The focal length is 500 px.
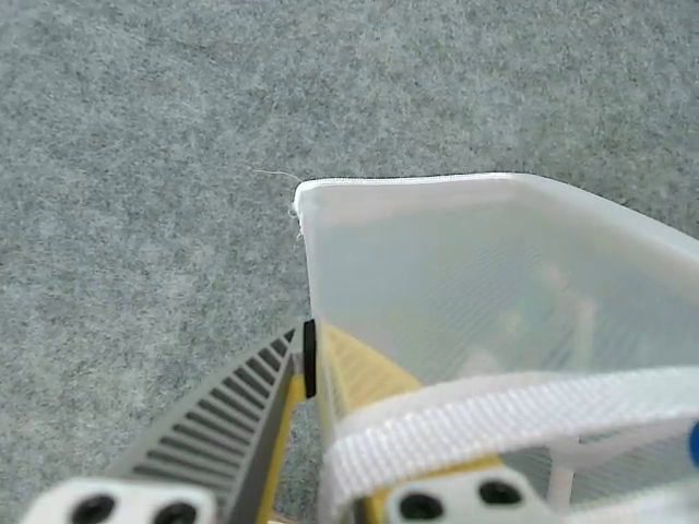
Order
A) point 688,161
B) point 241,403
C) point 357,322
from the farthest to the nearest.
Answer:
1. point 688,161
2. point 357,322
3. point 241,403

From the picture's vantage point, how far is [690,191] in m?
0.29

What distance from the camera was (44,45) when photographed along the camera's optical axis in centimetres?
24.3

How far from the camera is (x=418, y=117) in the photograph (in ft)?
0.88

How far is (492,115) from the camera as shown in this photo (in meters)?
0.28

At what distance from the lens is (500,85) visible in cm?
27.6

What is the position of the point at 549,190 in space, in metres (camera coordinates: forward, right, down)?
(0.247, 0.105, -0.032)

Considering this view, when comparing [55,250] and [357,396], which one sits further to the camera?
[55,250]

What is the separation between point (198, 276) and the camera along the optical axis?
256 millimetres

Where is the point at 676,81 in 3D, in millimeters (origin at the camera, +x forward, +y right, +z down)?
(291, 199, -102)

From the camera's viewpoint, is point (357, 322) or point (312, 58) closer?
point (357, 322)

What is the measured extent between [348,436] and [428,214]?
149 millimetres

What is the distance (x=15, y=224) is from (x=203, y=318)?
0.332ft

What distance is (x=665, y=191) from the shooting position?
0.953 ft

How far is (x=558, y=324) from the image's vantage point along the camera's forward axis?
198 millimetres

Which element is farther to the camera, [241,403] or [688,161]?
[688,161]

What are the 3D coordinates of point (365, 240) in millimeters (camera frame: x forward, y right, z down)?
(203, 11, -6)

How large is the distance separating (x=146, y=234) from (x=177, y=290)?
1.28 inches

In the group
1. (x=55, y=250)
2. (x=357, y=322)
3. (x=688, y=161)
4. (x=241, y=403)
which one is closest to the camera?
(x=241, y=403)

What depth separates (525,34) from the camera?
277 mm

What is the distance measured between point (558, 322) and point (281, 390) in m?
0.15

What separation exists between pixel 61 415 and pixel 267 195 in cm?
15.0

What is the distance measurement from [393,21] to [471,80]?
53 millimetres
